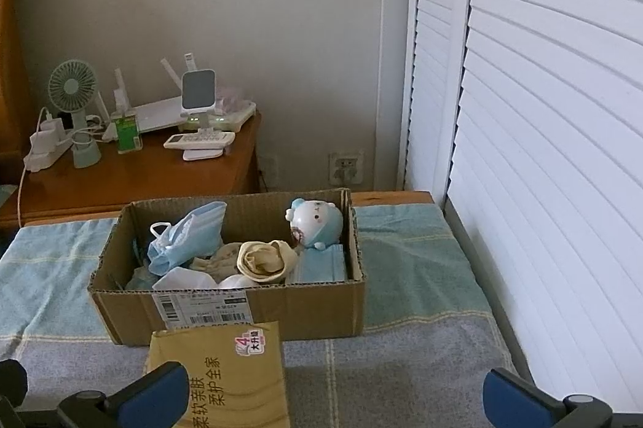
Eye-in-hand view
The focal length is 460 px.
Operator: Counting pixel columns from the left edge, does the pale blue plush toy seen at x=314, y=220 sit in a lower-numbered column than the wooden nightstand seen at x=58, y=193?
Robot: No.
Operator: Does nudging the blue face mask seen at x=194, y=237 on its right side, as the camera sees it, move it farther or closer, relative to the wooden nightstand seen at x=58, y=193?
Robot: Closer.
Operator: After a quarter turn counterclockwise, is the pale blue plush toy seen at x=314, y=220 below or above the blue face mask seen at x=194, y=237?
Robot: Above.
